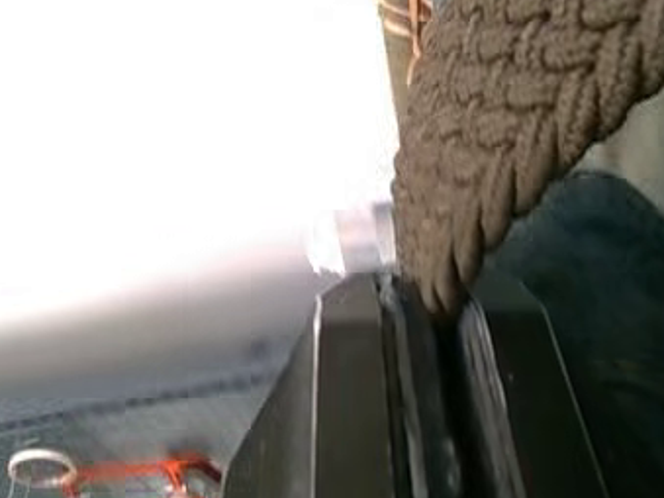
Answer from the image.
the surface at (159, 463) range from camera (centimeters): 89
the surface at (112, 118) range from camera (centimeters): 82
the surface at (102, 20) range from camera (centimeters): 72
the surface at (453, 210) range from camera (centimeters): 8
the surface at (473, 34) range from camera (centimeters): 8
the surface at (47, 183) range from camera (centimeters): 89
